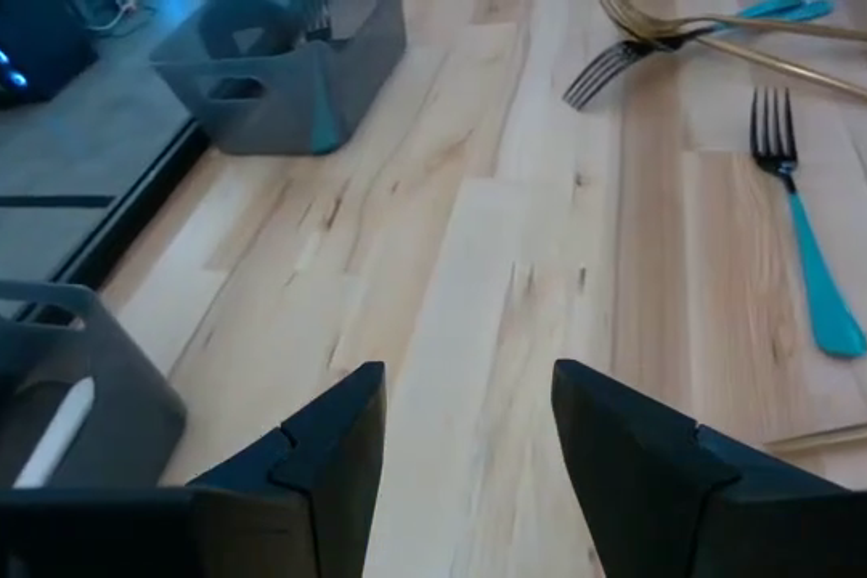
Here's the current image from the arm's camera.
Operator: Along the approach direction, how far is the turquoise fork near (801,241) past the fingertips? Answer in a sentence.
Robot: Projected onto the approach axis, the distance from the fingertips to the turquoise fork near (801,241) comes to 151 mm.
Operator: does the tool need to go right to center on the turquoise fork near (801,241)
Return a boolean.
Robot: True
